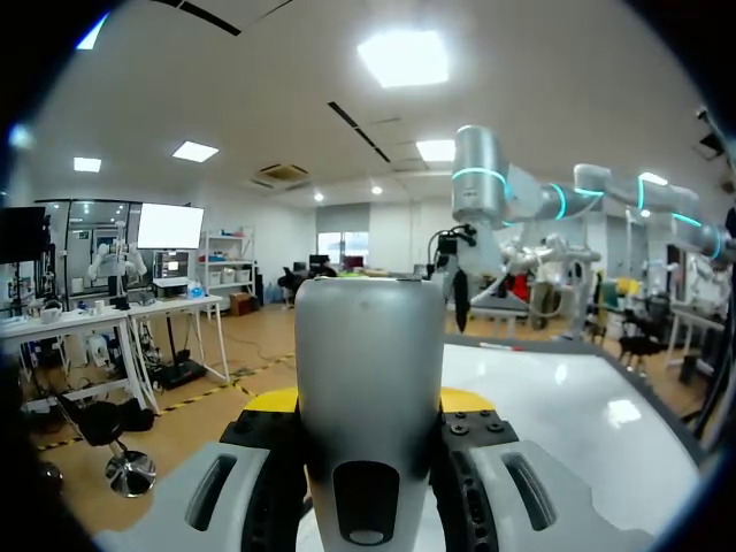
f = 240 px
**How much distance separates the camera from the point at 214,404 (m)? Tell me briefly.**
Close to 1.34 m.

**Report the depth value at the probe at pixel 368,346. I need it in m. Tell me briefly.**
Close to 0.07 m.

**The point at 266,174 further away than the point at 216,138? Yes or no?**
yes

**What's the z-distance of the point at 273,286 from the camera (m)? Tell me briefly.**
Around 5.15 m.

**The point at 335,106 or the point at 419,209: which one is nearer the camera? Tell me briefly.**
Looks like the point at 335,106.

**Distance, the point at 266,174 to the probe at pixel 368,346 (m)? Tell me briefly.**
~4.61 m

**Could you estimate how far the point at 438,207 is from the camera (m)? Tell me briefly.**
Its depth is about 4.79 m.

